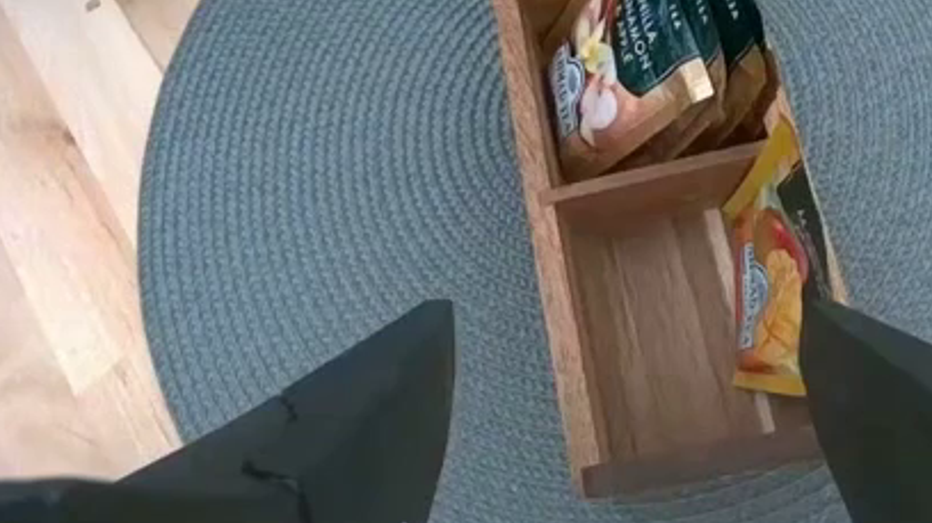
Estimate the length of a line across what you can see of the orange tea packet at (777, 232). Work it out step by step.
True size ≈ 7.0 cm
Edges: (771, 136), (788, 394)
Apparent size = √((788 - 771)² + (394 - 136)²) = 259 px
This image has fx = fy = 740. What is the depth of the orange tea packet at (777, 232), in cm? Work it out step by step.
Depth = focal length × true size / apparent size = 740 × 7.0 / 259 = 20.0 cm
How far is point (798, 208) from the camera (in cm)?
18.3
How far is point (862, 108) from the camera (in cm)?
25.6
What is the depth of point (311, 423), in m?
0.066
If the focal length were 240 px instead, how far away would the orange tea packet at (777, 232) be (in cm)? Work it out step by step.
Depth = focal length × true size / apparent size = 240 × 7.0 / 259 = 6.5 cm
